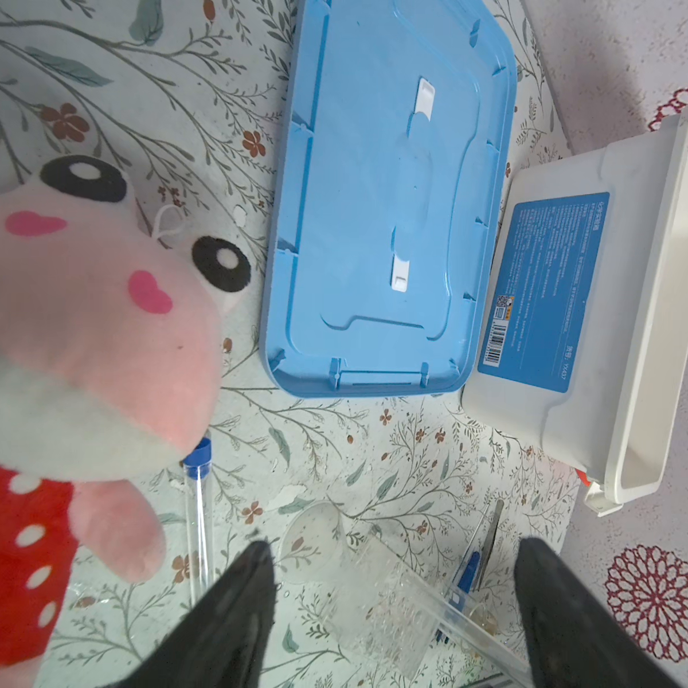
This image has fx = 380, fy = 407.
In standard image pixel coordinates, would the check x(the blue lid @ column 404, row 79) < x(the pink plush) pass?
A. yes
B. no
B.
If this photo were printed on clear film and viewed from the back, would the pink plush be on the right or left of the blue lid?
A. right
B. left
A.
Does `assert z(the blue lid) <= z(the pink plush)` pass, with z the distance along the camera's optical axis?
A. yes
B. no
B.
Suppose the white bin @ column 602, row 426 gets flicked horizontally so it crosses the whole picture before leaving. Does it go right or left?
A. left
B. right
A.
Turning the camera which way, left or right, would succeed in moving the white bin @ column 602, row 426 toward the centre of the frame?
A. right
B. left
A.
